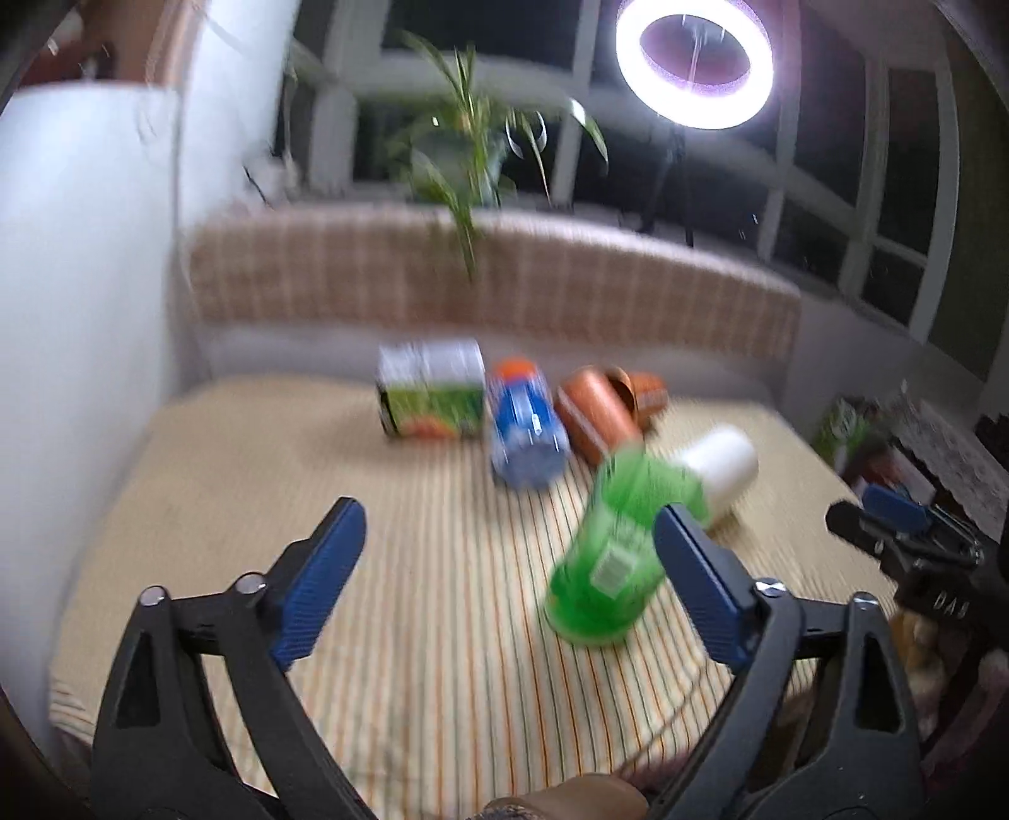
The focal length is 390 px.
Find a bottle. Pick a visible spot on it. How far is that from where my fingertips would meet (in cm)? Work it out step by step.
Where the fingertips would meet: pixel (505, 501), depth ≈ 13.1 cm
Bottle: pixel (530, 451), depth ≈ 29.9 cm
Forward = object depth − fingertip depth = 29.9 − 13.1 = 16.8 cm
Right of the fingertips ≈ 2.0 cm
Down from the fingertips ≈ 0.5 cm
Total distance = √(forward² + right² + down²) = √(16.8² + 2.0² + 0.5²) = 16.9 cm
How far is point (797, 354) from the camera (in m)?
0.564
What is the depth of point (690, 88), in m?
0.402
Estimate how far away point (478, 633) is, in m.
0.209
